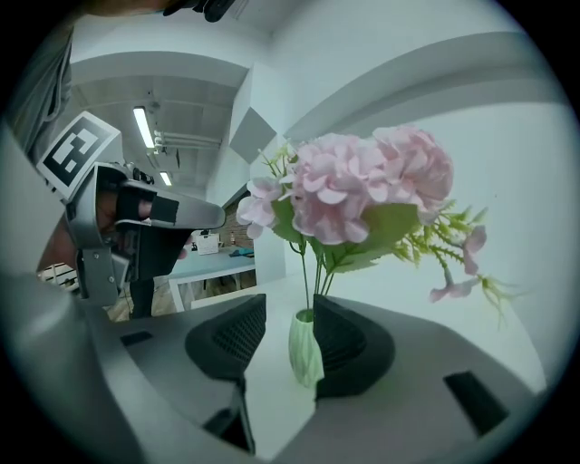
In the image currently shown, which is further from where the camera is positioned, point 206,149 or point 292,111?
point 206,149

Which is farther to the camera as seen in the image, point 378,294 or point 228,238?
point 228,238

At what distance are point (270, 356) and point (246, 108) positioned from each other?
0.98m

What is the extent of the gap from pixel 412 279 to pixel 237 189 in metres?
1.51

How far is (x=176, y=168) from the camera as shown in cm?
300.3

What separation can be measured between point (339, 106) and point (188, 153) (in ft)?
12.09

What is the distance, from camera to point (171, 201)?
9.1 cm

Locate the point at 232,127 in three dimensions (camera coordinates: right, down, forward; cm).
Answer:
(-40.7, -72.6, 79.6)

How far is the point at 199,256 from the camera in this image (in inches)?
47.41

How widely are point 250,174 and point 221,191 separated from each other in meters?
1.44

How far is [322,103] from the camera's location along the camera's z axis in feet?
1.39

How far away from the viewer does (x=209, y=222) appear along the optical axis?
12.5 cm

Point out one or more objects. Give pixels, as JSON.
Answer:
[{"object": "pale green vase", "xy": [304, 349]}]

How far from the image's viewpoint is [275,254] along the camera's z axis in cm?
67.8

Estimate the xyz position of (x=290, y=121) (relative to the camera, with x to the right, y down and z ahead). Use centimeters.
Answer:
(0.2, -52.7, 56.8)

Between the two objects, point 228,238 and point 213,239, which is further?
point 228,238

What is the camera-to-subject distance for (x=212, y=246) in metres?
1.38

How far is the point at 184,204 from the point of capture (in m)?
0.10
